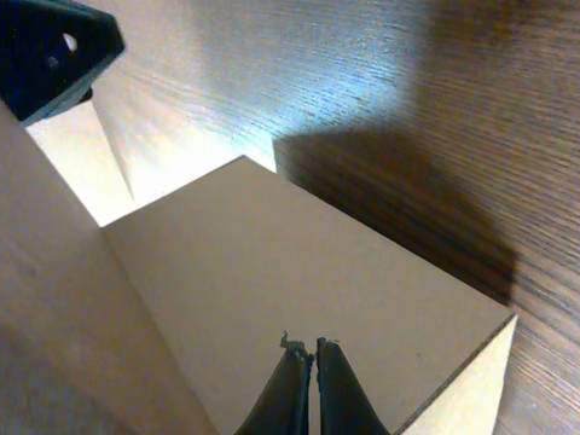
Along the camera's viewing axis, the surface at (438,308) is 13.7 centimeters out.
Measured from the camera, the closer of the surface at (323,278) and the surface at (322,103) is the surface at (323,278).
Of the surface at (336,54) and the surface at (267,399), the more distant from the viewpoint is the surface at (336,54).
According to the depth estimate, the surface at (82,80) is 18.1 centimeters from the camera.
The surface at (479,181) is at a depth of 13.8 centimeters.
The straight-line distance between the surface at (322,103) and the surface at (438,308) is 11.6 centimeters.
